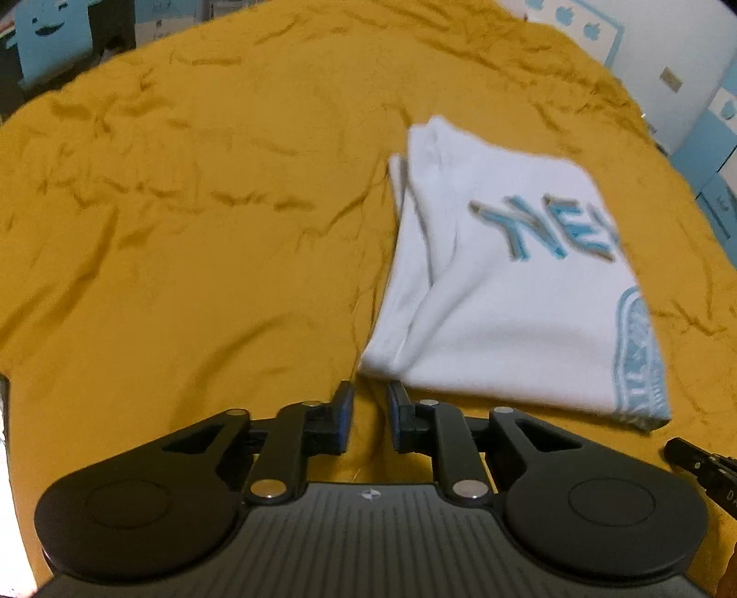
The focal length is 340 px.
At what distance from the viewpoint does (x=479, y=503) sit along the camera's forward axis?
0.056m

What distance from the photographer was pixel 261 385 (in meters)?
0.161

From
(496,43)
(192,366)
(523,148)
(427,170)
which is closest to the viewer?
(192,366)

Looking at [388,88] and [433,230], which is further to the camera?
[388,88]

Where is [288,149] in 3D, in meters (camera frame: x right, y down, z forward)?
(-0.076, -0.145, 0.286)

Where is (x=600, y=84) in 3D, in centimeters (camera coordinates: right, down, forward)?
(91.9, -88.4, 91.2)

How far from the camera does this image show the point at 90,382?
13.4cm

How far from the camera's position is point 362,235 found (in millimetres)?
249

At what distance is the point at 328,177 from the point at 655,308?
0.382 meters

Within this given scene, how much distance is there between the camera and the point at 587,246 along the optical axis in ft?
0.813

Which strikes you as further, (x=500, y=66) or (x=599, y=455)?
(x=500, y=66)

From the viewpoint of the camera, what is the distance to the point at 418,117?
0.386 metres

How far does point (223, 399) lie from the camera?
15.1 centimetres

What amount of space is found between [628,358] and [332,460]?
0.684ft

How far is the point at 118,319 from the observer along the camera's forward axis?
0.161 m

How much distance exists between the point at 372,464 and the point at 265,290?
0.116 m

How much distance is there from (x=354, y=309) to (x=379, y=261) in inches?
1.92

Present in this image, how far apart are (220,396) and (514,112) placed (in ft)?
2.068

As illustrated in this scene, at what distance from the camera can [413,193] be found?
0.252 meters

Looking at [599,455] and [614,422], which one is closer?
[599,455]

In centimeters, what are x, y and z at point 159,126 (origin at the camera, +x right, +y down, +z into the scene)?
(-22.3, -19.1, 27.4)

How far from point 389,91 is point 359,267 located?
336 mm

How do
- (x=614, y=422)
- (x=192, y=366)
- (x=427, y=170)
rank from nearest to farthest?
(x=192, y=366) < (x=614, y=422) < (x=427, y=170)
